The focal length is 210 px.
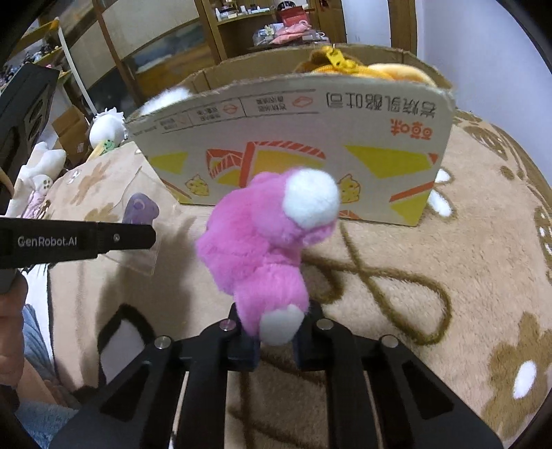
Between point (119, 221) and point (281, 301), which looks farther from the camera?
point (119, 221)

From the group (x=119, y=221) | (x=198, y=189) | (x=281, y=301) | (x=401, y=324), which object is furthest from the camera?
(x=119, y=221)

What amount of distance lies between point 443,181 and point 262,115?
0.588 feet

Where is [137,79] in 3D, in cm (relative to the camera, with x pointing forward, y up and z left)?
(99.1, 107.0, 99.0)

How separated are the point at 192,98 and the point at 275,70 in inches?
5.69

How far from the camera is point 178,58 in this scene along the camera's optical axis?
94.2 centimetres

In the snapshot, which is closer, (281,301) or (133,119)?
(281,301)

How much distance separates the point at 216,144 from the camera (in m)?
0.133

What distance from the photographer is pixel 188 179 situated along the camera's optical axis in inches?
6.97

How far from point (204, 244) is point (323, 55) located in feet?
0.372

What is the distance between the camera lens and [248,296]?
0.076m

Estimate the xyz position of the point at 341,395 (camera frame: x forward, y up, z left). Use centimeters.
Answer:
(4.4, -4.7, -1.8)

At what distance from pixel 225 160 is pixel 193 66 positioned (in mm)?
1398

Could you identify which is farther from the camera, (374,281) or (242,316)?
(374,281)

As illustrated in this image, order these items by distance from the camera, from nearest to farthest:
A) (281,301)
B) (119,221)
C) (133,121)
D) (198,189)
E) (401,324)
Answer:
(281,301) < (401,324) < (133,121) < (198,189) < (119,221)

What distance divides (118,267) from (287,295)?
0.690 feet

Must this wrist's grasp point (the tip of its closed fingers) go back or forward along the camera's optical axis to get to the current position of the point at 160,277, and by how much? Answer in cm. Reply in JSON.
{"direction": "forward", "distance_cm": 3.9}

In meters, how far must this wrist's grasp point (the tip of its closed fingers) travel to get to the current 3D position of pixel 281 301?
0.057

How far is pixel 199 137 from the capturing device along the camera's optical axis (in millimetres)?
131

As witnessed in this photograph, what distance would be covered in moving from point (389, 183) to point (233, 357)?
0.414 feet

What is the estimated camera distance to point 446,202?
0.144 metres

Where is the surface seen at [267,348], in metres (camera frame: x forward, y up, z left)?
(0.121, -0.076, 0.005)

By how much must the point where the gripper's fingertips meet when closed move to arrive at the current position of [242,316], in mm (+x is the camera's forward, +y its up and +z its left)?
(-51, 2, 14)

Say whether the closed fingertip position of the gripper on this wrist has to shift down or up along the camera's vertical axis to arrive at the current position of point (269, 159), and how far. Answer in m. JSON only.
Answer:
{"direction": "up", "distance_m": 0.082}

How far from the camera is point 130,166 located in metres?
0.330

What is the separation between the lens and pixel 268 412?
0.095 meters

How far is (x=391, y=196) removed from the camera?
126 mm
